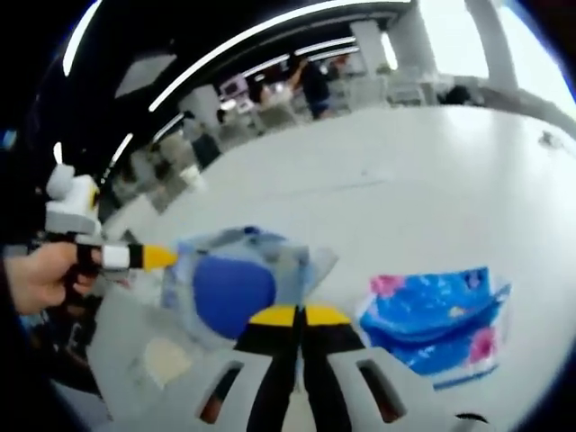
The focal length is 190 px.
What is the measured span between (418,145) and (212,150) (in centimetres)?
345.2

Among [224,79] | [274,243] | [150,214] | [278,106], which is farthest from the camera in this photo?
[224,79]

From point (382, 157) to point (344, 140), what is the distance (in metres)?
0.175

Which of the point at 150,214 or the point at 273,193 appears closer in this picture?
the point at 273,193

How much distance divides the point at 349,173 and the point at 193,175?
21.34 inches

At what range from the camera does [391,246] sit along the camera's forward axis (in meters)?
0.197

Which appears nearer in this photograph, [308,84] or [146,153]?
[308,84]

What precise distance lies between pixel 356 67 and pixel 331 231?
17.776 ft

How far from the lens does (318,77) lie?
6.071ft

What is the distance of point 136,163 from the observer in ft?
10.976

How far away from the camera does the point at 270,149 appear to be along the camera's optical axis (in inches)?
26.15

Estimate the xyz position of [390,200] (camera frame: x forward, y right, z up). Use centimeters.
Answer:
(25.3, 13.6, 2.9)

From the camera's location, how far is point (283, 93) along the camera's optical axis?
1.841 metres

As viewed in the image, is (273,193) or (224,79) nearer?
(273,193)

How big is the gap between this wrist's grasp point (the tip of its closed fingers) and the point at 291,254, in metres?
0.035

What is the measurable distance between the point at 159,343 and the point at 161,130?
5.769 m

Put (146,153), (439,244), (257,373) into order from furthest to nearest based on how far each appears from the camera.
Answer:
(146,153) > (439,244) > (257,373)

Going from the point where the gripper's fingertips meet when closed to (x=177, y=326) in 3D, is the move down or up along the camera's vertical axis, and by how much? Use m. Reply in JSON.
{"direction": "down", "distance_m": 0.096}

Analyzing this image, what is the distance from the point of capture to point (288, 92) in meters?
1.854

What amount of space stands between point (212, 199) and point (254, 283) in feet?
1.388

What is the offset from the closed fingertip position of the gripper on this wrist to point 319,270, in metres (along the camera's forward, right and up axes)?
(0.002, 0.005, 0.020)

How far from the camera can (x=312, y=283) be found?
12.6 centimetres

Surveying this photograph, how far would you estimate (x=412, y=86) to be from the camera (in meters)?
1.886

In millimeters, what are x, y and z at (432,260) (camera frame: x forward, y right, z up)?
(161, 143, -43)

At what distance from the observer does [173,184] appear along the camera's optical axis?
3917mm

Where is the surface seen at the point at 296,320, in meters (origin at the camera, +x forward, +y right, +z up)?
(0.097, 0.000, -0.056)

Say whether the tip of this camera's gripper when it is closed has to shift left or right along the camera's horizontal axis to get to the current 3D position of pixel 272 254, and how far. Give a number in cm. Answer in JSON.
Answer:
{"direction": "left", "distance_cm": 3.0}
